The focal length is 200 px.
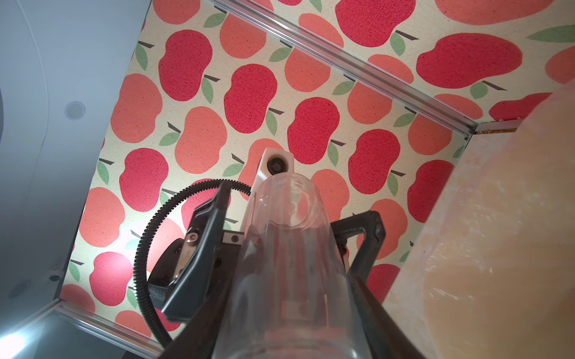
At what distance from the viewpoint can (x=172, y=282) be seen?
0.129 meters

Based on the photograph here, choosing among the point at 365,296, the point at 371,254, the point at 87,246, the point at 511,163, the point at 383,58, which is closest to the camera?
the point at 365,296

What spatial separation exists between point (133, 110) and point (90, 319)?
2.250ft

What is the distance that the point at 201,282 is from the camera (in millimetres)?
119

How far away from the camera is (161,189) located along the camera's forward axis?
62.7cm

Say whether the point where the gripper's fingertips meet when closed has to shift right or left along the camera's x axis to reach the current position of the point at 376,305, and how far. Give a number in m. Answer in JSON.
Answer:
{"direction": "right", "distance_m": 0.031}

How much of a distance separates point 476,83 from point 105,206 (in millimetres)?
1043

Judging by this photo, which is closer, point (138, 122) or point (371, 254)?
point (371, 254)

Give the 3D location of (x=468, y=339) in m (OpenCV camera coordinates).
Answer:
(0.122, 0.106, 0.137)

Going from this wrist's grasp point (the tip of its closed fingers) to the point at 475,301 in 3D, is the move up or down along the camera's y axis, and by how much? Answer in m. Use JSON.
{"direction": "down", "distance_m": 0.038}

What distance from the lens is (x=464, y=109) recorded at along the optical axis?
52.3 cm

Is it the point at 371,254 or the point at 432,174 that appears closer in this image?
the point at 371,254

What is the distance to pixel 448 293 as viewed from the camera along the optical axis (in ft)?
0.529

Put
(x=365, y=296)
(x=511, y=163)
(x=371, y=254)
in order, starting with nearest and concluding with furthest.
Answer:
(x=365, y=296), (x=371, y=254), (x=511, y=163)

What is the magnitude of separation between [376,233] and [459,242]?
0.112 meters

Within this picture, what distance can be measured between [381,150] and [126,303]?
964 mm

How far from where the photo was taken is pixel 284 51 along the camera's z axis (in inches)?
22.72

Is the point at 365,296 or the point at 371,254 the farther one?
the point at 371,254

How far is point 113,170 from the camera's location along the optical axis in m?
0.623

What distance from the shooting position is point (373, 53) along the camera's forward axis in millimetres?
503

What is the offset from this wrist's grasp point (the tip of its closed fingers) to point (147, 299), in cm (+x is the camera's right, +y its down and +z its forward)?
(-10.8, 3.9, 5.7)

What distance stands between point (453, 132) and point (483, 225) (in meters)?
0.560

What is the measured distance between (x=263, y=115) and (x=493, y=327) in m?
0.569

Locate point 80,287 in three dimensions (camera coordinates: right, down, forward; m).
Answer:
(-0.716, 0.366, 0.690)

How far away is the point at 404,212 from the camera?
61.9 cm

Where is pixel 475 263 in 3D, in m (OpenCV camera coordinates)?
(0.150, 0.068, 0.162)

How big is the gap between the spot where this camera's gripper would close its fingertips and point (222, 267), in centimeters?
5.9
